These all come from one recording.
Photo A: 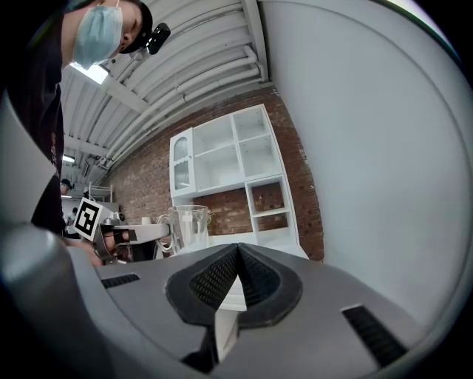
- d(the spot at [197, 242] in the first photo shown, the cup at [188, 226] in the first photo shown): 4 cm
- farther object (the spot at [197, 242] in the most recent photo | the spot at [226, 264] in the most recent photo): The spot at [197, 242] in the most recent photo
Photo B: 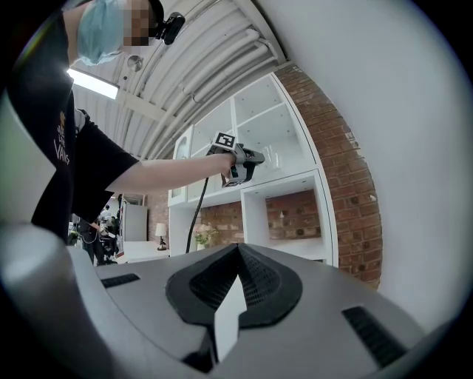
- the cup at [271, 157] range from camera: 66 cm
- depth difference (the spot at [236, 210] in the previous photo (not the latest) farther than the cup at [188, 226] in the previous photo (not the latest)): 96 cm
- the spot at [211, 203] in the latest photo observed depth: 82 cm
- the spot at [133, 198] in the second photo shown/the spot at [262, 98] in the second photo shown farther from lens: The spot at [133, 198] in the second photo shown
